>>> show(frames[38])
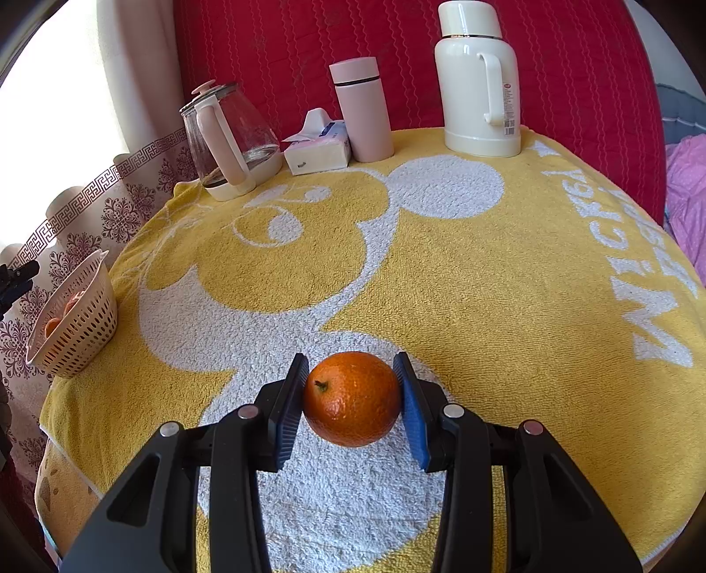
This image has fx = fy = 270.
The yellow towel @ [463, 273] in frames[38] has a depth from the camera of 17.7 cm.
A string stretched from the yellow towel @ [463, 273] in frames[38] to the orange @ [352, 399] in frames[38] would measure 12.8 cm.
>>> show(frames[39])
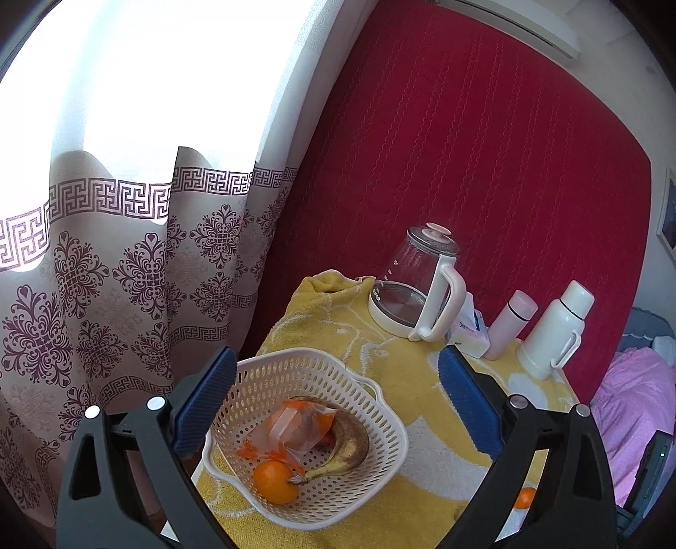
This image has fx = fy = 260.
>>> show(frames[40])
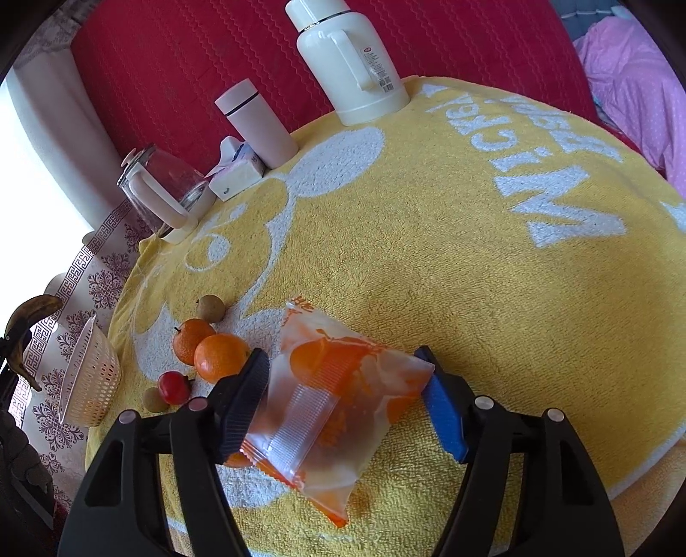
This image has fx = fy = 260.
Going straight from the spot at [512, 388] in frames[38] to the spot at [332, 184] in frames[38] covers 28.8 cm.
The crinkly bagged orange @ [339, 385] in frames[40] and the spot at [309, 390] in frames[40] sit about 1.1 cm from each other.
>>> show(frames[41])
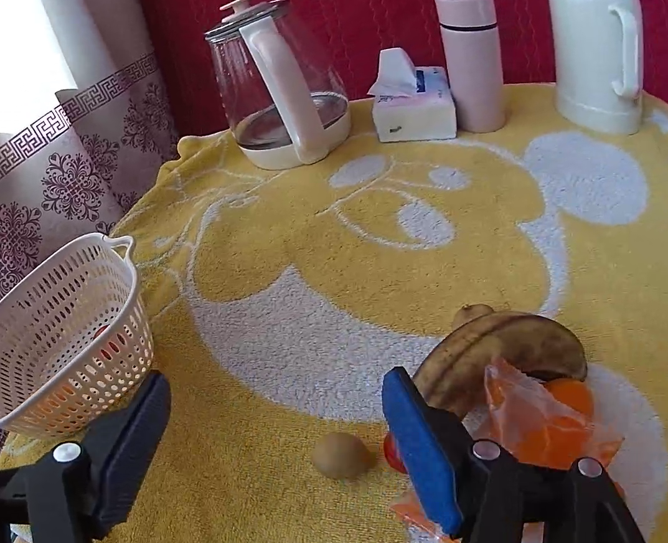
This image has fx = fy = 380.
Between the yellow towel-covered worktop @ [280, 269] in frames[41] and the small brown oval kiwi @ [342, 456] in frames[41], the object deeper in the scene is the yellow towel-covered worktop.
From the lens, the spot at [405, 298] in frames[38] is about 17.5 cm away.
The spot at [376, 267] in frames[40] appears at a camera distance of 16.7 cm.
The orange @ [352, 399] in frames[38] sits 8.8 cm from the camera.
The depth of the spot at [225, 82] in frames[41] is 39.0 cm.
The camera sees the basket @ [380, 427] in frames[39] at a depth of 23.6 cm.
